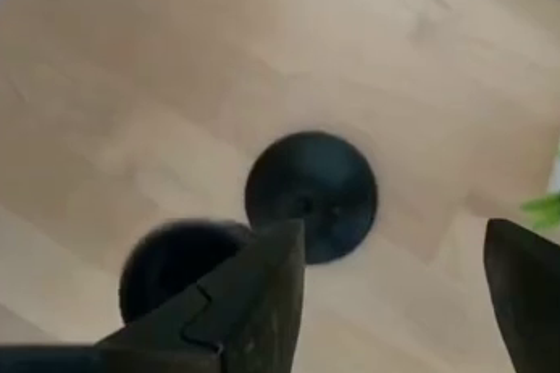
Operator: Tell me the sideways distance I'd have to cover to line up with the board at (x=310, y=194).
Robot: Left by 2.7 centimetres.
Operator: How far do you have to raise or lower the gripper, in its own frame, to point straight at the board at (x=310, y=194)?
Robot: Down by 6.2 centimetres.
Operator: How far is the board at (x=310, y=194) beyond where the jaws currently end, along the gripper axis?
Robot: 15.4 centimetres.
